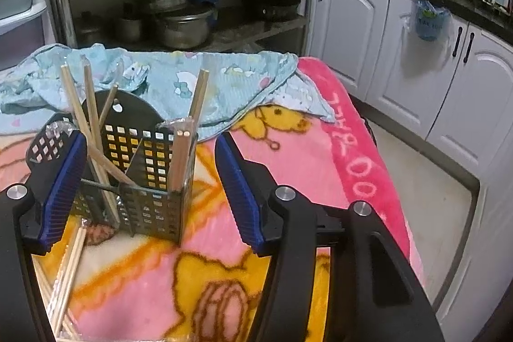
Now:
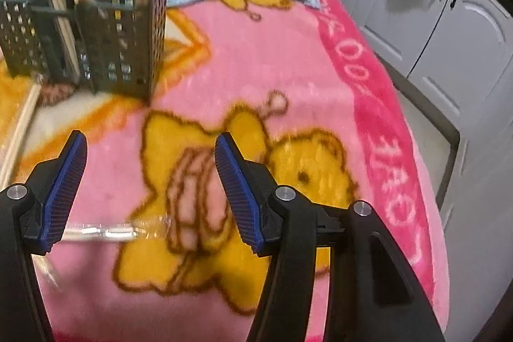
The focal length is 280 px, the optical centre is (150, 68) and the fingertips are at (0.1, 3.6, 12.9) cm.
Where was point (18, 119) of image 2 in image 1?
[68, 258]
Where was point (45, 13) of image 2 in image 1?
[91, 185]
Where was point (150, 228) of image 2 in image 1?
out of view
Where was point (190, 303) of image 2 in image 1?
out of view
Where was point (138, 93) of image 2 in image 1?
[170, 237]
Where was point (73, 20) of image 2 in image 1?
[116, 192]
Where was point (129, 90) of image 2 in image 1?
[162, 235]
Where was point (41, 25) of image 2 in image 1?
[86, 190]
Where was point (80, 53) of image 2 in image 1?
[119, 206]
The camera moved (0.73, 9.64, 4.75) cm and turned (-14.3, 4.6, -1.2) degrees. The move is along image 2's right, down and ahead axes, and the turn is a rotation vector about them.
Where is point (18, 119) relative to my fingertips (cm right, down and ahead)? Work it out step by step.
Same point in image 1: (68, 258)
Lens distortion: too large to triangulate
Depth by eye ≈ 25.3 cm
Right of the camera ≈ -13.1 cm
Down from the camera ≈ 5.1 cm
Offset = (right, down, depth) - fingertips = (-13.1, 5.1, 25.3) - (0.1, 3.6, 12.9) = (-13.2, 1.5, 12.4) cm
Would closing now pinch that exact spot? no
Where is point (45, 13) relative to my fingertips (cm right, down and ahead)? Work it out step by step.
Same point in image 1: (91, 185)
Lens distortion: too large to triangulate
Depth by eye ≈ 22.8 cm
Right of the camera ≈ -9.1 cm
Down from the camera ≈ -4.8 cm
Offset = (right, down, depth) - fingertips = (-9.1, -4.8, 22.8) - (0.1, 3.6, 12.9) = (-9.2, -8.4, 9.9) cm
Would closing now pinch that exact spot? no
